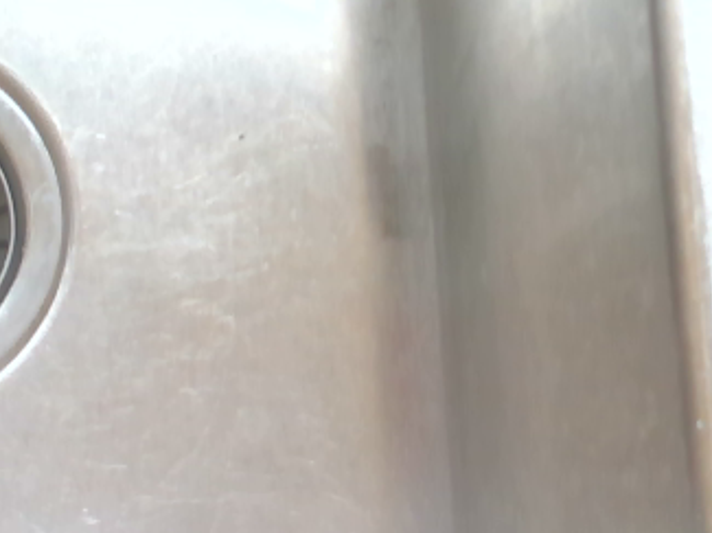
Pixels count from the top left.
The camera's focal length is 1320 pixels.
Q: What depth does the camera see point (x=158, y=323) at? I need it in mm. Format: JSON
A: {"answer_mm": 397}
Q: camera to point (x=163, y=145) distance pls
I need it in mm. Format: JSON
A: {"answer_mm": 399}
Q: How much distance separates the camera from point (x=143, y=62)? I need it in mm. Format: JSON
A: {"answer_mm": 400}
